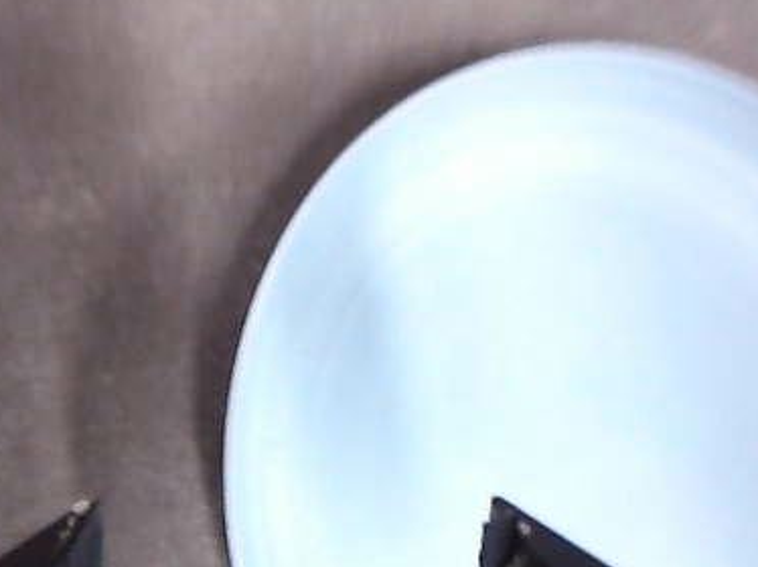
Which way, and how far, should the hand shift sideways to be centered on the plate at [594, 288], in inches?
3.1 in to the right

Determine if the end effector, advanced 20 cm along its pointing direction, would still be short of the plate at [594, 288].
No

